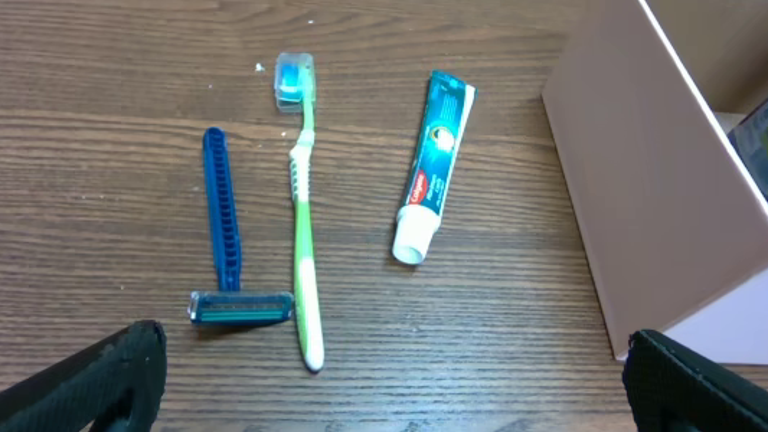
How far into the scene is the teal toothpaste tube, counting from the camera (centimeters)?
~29.2 cm
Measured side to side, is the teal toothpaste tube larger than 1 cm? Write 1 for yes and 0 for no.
1
